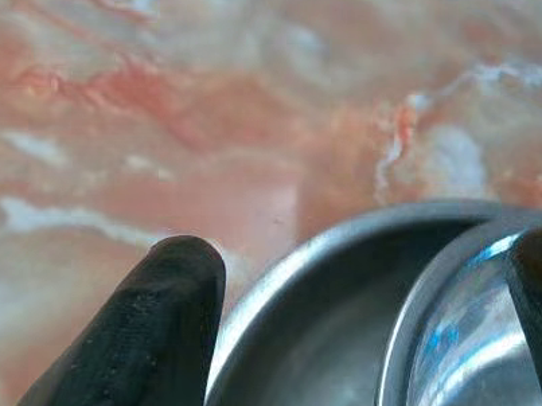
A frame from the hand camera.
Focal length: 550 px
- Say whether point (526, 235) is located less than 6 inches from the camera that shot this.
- yes
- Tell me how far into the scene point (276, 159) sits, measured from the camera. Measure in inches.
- ~8.3 inches
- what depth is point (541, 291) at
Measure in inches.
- ~3.3 inches
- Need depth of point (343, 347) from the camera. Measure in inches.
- ~6.0 inches
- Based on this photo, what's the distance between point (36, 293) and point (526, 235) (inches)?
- ~5.1 inches
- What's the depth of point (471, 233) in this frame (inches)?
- ~5.4 inches
